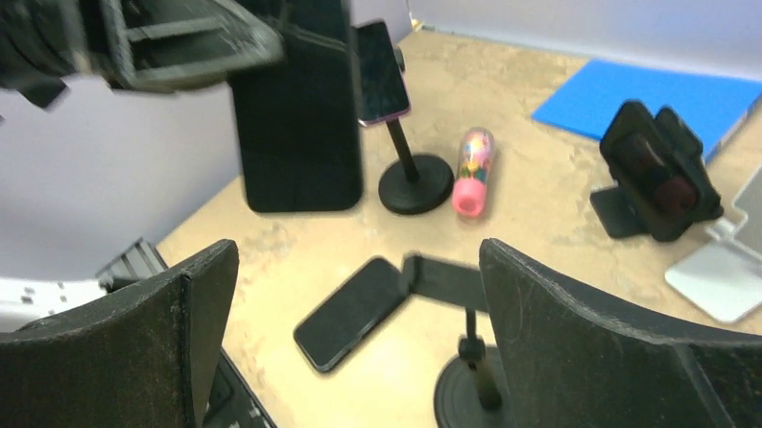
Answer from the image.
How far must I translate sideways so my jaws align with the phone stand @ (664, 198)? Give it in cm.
Right by 28.9 cm
